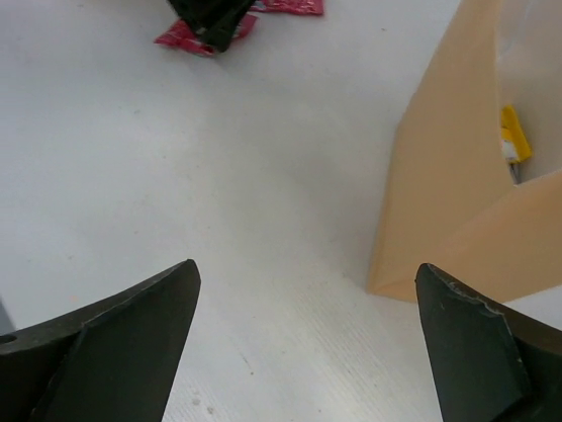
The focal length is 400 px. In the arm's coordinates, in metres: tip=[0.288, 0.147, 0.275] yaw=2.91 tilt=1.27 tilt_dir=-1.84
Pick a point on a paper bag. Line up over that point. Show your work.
Paper bag: pixel (553, 230)
Spot straight below the gripper: (284, 341)
Gap right in the picture ≈ 0.141 m
Gap up in the picture ≈ 0.043 m
Picture right, in the arm's axes = (cos(yaw), sin(yaw)) = (cos(2.91), sin(2.91)) = (-0.973, 0.230)
Picture up, in the arm's axes = (-sin(yaw), cos(yaw)) = (-0.230, -0.973)
Move = gap right * picture right + gap up * picture up = 0.141 * (-0.973, 0.230) + 0.043 * (-0.230, -0.973) = (-0.147, -0.009) m
Target = tip + move = (0.288, 0.147) + (-0.147, -0.009) = (0.141, 0.138) m
Distance to move = sqrt((-0.147)^2 + (-0.009)^2) = 0.147 m
Lined up before the move (within 0.02 m)? 0.147 >= 0.02, so no
